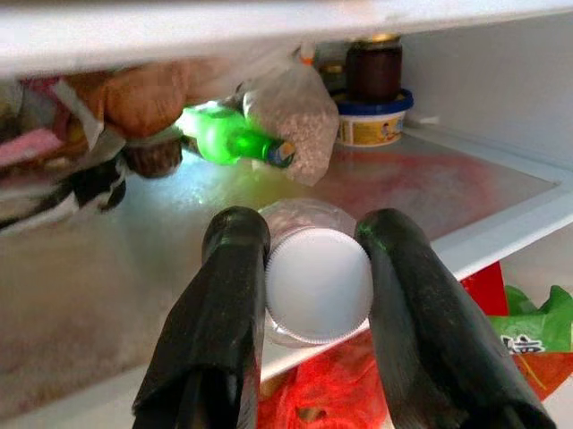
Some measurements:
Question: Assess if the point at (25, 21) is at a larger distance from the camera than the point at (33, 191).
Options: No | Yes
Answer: No

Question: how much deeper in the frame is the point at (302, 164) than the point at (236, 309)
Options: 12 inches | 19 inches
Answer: 12 inches

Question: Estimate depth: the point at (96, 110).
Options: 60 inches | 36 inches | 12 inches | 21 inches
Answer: 12 inches

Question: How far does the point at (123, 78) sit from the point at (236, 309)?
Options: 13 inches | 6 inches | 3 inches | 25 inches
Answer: 13 inches

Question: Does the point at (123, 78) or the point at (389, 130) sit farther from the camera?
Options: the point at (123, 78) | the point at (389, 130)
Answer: the point at (389, 130)

